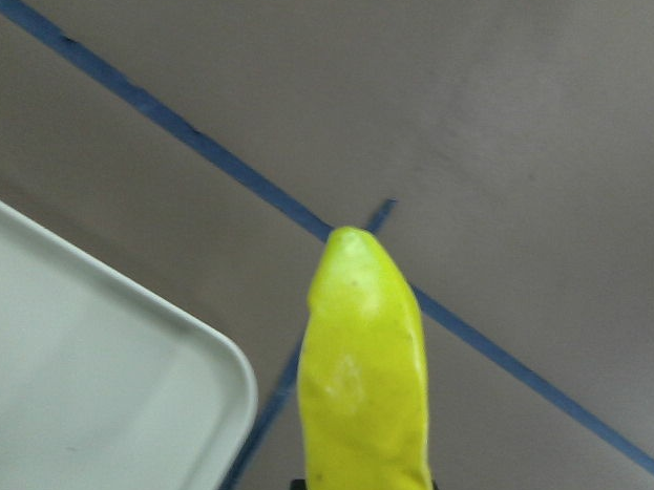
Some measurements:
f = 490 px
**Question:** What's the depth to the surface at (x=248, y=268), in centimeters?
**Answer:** 24.6

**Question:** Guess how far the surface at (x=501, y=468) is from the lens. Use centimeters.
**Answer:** 30.2

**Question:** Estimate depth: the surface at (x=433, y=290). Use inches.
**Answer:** 11.2

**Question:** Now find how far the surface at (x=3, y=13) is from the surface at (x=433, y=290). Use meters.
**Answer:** 0.249

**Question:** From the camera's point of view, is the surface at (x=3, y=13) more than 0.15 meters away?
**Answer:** Yes.

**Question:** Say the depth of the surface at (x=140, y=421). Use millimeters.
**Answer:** 225

